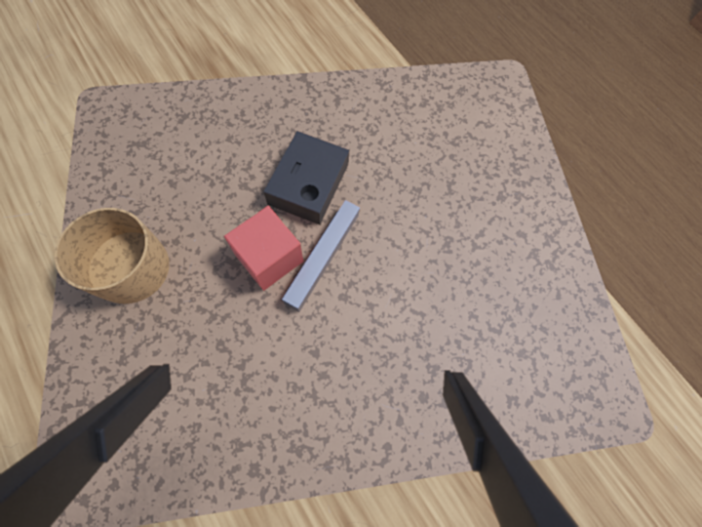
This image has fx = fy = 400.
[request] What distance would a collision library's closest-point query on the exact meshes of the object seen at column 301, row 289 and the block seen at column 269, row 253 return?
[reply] around 5 mm
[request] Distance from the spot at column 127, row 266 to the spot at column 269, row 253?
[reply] around 120 mm
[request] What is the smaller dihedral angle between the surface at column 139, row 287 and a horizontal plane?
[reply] around 88°
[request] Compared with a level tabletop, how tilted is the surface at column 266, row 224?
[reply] around 0°
